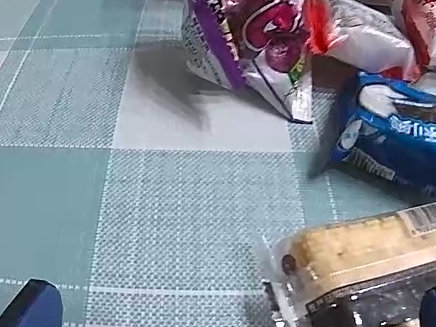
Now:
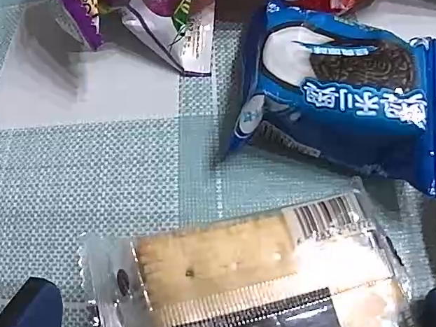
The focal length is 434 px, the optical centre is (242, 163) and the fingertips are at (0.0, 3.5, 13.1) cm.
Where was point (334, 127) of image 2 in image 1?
[408, 151]
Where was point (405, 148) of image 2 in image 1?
out of view
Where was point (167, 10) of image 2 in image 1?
[283, 68]
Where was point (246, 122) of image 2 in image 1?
[347, 139]
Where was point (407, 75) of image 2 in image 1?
out of view
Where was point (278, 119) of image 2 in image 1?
[368, 142]
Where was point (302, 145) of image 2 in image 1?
[383, 167]
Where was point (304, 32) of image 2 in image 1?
[387, 89]
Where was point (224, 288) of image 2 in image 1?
[366, 264]
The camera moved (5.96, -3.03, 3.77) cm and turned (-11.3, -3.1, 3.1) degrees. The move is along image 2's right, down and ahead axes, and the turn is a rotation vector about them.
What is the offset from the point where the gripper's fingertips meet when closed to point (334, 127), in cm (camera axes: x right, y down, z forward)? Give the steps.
Match in image 1: (408, 151)
Lens distortion: too large to triangulate
Estimated depth ≈ 13.7 cm
Right of the camera = (x - centre x) · depth / focal length = (334 - 242) · 13.7 / 434 = 2.9 cm
Down from the camera = (y - centre y) · depth / focal length = (127 - 163) · 13.7 / 434 = -1.1 cm
Offset = (right, down, depth) - fingertips = (2.9, -1.1, 13.7) - (0.0, 3.5, 13.1) = (2.9, -4.6, 0.6) cm
Is that point where the fingertips would close? no
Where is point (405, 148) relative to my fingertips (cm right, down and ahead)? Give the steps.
Match in image 1: out of view, so can't triangulate
Estimated depth ≈ 13.7 cm
Right of the camera ≈ 5.4 cm
Down from the camera ≈ -0.5 cm
Offset = (right, down, depth) - fingertips = (5.4, -0.5, 13.7) - (0.0, 3.5, 13.1) = (5.4, -4.0, 0.6) cm
Is that point where the fingertips would close? no
